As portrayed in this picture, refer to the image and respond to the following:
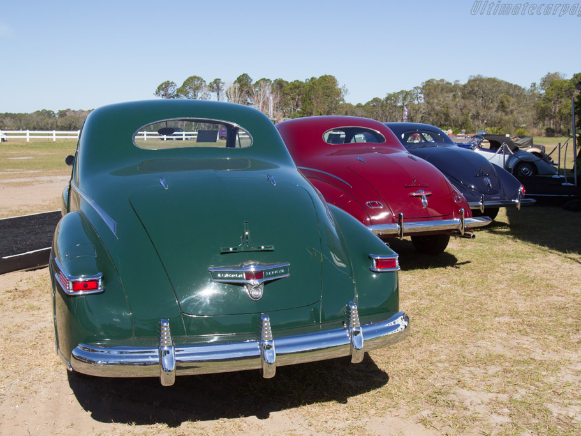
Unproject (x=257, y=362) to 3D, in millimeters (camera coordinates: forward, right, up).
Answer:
(2462, -149, -650)

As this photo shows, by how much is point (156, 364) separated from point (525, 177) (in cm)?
1323

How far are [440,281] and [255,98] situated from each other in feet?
223

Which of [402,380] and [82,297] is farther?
[402,380]

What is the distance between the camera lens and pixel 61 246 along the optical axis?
2935mm

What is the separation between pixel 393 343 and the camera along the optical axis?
2.82 meters

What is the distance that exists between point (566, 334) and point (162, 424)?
2.95m

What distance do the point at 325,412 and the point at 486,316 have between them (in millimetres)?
2078

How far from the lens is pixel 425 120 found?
72.1 m

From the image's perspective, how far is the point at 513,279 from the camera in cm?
549

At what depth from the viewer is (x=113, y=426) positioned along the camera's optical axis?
280cm

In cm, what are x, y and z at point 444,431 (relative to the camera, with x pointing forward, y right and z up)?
(271, 77, -106)

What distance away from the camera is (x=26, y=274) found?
5.61 metres

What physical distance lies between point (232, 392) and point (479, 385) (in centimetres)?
146

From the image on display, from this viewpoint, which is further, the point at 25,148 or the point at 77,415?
the point at 25,148

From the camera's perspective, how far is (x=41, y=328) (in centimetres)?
418

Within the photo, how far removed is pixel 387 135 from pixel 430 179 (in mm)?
1509

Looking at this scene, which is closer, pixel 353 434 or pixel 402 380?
pixel 353 434

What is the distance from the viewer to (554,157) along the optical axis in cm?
2594

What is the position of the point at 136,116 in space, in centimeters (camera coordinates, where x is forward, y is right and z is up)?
(400, -111, 74)

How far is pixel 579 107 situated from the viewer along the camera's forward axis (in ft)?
38.9

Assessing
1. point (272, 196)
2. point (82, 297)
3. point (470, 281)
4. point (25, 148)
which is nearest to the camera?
point (82, 297)

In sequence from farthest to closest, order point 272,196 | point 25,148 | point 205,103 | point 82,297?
point 25,148 → point 205,103 → point 272,196 → point 82,297
